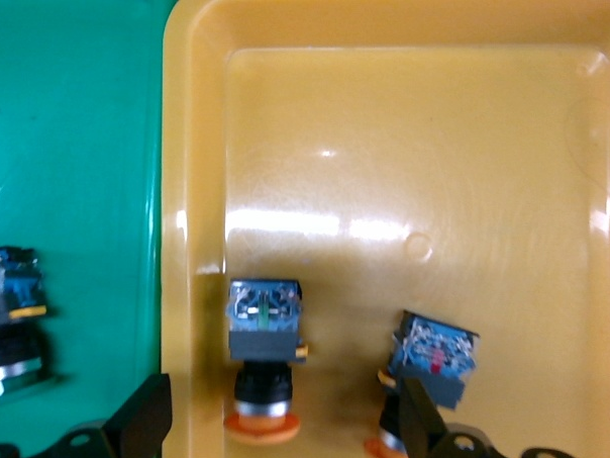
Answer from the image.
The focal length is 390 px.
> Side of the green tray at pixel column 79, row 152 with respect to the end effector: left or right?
left
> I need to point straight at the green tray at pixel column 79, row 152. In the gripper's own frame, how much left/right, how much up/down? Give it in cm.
12.0 to the left, 10.4 up
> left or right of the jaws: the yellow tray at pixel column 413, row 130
right
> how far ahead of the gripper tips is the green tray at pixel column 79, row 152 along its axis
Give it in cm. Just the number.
6.6
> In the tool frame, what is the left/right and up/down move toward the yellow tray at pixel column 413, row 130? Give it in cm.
6.7 to the right, 11.6 up
